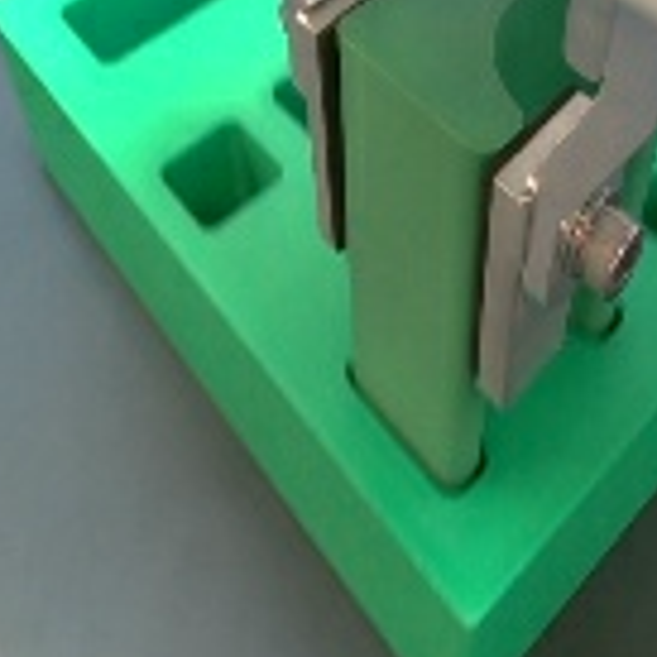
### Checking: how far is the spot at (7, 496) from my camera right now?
It's 22.7 centimetres away.

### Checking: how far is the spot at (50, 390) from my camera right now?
It's 24.6 centimetres away.

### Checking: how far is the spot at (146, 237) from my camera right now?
It's 21.7 centimetres away.

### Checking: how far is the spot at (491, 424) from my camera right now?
It's 16.7 centimetres away.

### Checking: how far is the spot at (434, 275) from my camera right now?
It's 13.0 centimetres away.

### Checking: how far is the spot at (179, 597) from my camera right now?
It's 20.5 centimetres away.

